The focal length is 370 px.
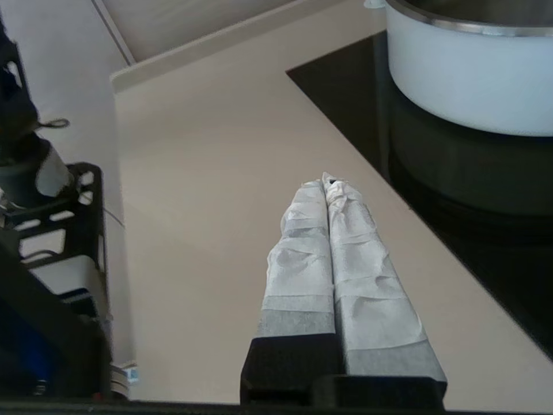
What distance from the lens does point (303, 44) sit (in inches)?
23.95

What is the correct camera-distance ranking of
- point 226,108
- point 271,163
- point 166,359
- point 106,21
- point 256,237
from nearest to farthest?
point 166,359
point 256,237
point 271,163
point 226,108
point 106,21

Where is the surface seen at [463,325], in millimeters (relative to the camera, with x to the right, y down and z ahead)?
(131, 82, 252)

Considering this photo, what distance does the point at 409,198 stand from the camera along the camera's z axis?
1.110 feet

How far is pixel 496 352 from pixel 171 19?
70.6 centimetres

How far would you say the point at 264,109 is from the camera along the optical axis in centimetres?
50.9

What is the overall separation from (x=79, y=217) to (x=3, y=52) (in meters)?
0.220

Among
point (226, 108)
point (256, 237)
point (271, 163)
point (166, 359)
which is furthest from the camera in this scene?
point (226, 108)

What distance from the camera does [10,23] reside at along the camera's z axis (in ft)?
2.000

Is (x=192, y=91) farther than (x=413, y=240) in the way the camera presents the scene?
Yes

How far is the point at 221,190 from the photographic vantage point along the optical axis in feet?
1.367

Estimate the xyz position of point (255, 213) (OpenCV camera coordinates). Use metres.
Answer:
(-0.021, 0.006, 0.378)

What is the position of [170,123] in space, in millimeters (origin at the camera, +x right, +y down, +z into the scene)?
(-154, -123, 552)

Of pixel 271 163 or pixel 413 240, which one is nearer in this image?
pixel 413 240

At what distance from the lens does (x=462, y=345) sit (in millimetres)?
244

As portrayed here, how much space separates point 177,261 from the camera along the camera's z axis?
0.363m

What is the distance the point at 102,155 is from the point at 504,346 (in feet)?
2.524

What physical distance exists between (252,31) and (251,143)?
0.324 m

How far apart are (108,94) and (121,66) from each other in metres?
0.060

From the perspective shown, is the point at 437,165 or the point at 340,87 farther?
the point at 340,87

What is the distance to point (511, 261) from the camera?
0.271 m

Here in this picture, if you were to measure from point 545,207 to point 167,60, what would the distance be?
0.620 m

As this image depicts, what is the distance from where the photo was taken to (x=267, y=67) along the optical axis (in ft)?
1.930
